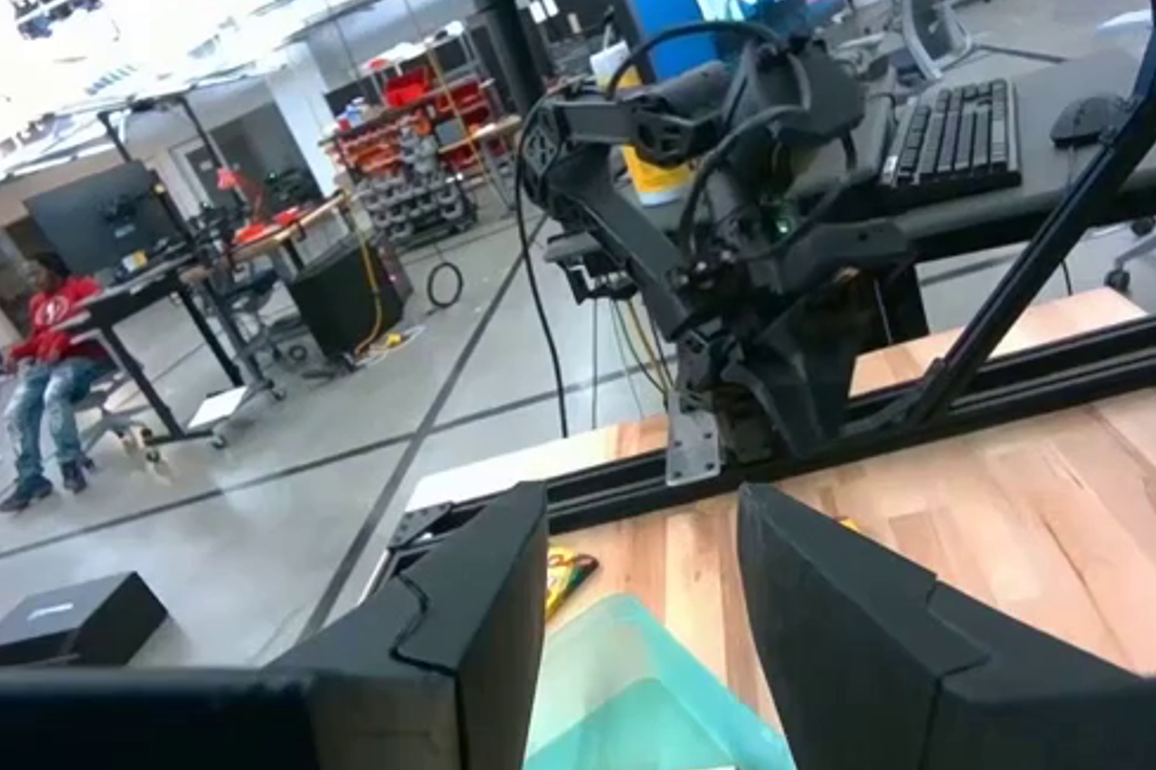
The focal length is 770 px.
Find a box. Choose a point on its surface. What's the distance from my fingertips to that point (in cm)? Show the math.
Where the fingertips would meet: at (644, 513), depth ≈ 11.0 cm
Box: at (79, 624), depth ≈ 237.2 cm
Forward = object depth − fingertip depth = 237.2 − 11.0 = 226.2 cm
Right of the fingertips ≈ -155.1 cm
Down from the fingertips ≈ 74.7 cm
Distance = √(forward² + right² + down²) = √(226.2² + (-155.1)² + 74.7²) = 284.3 cm
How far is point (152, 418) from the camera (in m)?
4.468
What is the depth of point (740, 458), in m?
0.673
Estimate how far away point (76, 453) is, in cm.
419.6
